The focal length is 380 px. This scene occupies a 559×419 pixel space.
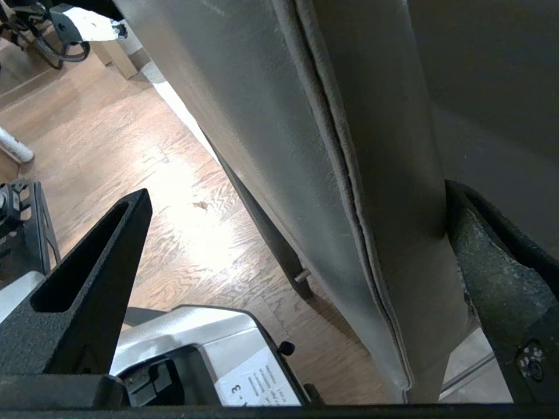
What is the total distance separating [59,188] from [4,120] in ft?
2.759

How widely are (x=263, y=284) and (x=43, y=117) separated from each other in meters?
1.496

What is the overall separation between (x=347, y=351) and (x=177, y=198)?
0.689 metres

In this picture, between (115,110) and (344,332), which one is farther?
(115,110)

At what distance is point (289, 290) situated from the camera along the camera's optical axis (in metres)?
0.849

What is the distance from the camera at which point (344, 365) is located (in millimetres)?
718

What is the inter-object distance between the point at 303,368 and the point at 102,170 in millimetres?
1021

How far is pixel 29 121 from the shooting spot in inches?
68.57

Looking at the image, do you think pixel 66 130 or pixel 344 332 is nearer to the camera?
pixel 344 332

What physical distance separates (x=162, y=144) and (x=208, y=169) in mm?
259

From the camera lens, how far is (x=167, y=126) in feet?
4.528

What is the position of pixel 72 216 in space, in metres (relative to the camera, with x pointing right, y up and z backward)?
(-0.700, -0.025, -1.236)

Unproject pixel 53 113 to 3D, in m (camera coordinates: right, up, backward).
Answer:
(-1.057, 0.448, -1.710)

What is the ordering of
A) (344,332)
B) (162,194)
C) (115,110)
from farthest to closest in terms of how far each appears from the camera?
1. (115,110)
2. (162,194)
3. (344,332)

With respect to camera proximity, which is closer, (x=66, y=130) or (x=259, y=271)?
(x=259, y=271)

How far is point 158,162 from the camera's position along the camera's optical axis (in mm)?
1279

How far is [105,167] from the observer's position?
1347 mm

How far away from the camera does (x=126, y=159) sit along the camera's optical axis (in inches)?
52.69

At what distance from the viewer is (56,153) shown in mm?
1492

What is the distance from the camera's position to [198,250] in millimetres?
1006

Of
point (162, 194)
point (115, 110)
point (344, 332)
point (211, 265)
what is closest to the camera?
point (344, 332)

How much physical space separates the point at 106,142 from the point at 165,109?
265mm

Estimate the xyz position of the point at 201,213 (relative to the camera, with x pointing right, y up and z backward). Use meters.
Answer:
(-0.226, -0.014, -1.080)
